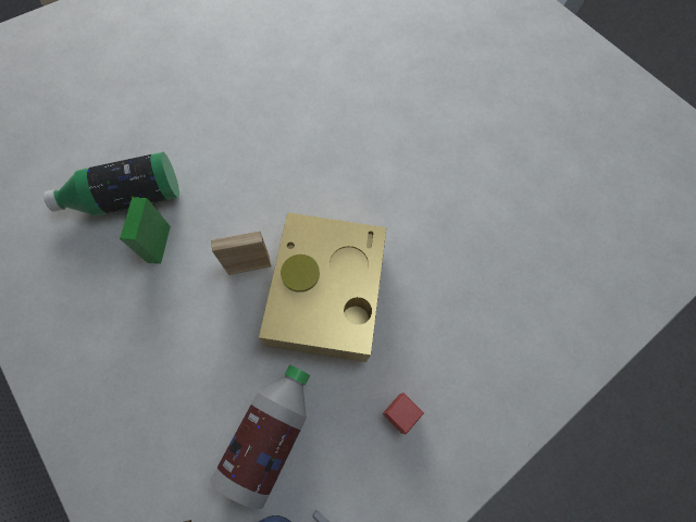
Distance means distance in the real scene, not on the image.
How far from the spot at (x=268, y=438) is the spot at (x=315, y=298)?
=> about 17.0 centimeters
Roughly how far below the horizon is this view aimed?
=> about 68 deg
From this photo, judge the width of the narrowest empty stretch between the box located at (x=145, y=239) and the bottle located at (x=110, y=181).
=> about 2.5 centimeters
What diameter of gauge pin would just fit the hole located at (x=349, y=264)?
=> about 5.2 centimeters
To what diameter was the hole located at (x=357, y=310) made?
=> about 3.6 centimeters
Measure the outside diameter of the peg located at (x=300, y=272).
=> about 5.0 centimeters
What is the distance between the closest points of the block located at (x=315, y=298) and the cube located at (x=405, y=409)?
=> about 6.0 centimeters
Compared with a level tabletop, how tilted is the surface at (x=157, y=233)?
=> about 90 deg
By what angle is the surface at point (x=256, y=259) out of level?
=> about 90 deg
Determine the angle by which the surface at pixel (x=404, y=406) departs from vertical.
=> about 90 deg
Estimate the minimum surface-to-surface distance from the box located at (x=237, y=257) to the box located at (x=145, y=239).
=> about 9.5 centimeters
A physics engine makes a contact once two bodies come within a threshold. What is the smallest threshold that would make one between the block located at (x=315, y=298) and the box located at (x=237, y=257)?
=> about 1.8 centimeters
